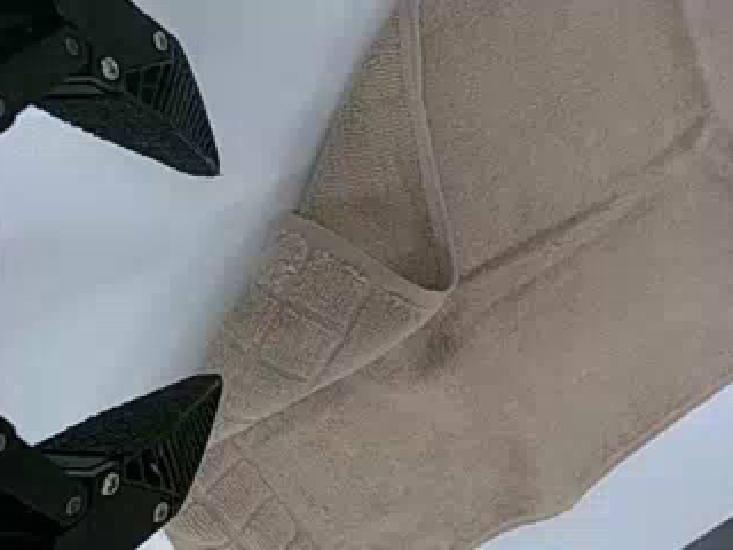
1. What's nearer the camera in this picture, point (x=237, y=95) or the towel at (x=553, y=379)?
point (x=237, y=95)
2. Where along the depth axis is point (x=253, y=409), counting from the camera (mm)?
259
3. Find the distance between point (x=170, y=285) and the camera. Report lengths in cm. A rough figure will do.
25
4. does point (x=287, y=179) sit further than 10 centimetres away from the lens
yes
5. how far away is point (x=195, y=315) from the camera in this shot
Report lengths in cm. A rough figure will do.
25
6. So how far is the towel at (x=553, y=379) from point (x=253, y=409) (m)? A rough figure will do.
0.18
